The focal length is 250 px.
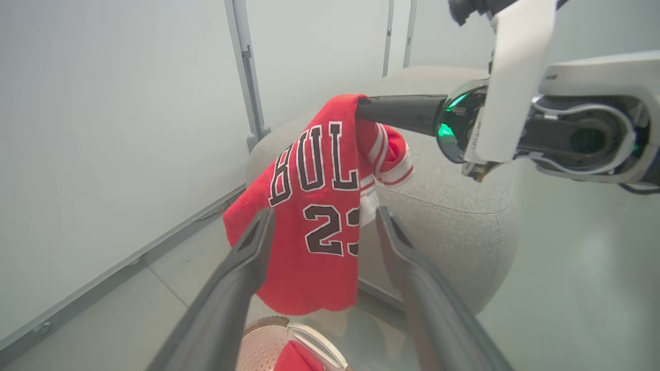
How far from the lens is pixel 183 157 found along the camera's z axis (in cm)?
68.5

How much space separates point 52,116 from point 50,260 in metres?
0.297

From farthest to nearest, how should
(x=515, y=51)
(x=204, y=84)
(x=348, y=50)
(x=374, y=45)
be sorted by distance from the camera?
1. (x=374, y=45)
2. (x=348, y=50)
3. (x=204, y=84)
4. (x=515, y=51)

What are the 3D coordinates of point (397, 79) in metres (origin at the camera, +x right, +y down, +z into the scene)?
(0.242, -0.351, 0.885)

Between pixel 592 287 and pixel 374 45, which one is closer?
pixel 592 287

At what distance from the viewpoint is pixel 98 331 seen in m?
0.540

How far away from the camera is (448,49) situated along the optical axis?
1290 millimetres

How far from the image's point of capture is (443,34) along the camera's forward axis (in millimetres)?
1271

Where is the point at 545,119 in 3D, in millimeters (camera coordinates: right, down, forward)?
(117, -32, 132)

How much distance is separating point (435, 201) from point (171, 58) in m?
0.651

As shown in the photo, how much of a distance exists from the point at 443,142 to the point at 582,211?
1028 mm

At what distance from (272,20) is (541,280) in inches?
41.25

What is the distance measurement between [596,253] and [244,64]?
1.147 meters

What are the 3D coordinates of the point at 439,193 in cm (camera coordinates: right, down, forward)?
(16.4, 2.1, 37.7)

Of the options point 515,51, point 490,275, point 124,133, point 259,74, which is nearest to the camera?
point 515,51

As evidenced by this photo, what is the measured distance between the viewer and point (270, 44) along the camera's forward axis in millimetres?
814

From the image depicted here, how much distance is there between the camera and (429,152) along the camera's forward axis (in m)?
0.436

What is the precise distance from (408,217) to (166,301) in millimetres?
603

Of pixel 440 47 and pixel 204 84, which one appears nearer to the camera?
pixel 204 84

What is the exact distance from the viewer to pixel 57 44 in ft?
1.345

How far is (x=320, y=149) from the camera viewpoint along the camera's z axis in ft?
0.607

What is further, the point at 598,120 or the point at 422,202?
the point at 422,202

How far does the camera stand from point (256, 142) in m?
0.878
